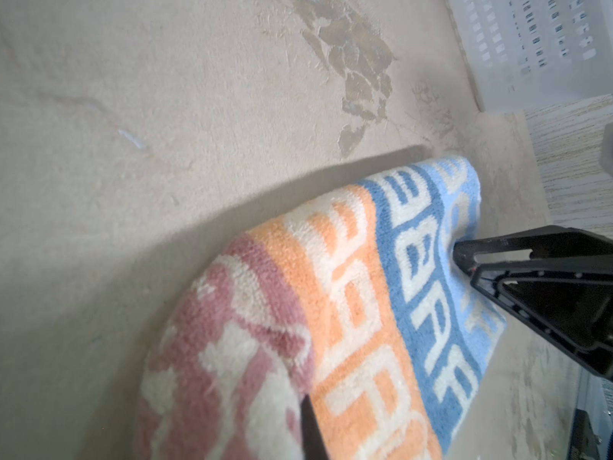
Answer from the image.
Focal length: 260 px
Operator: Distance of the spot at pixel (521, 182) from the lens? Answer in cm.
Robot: around 41.2 centimeters
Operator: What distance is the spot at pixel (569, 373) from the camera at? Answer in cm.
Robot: around 41.7 centimeters
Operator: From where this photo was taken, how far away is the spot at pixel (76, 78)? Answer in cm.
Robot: around 7.3 centimeters
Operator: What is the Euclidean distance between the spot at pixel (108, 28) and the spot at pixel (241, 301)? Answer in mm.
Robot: around 98 millimeters
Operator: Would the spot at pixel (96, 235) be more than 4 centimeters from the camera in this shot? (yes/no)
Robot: yes
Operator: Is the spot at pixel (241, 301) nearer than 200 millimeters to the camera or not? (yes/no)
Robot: yes
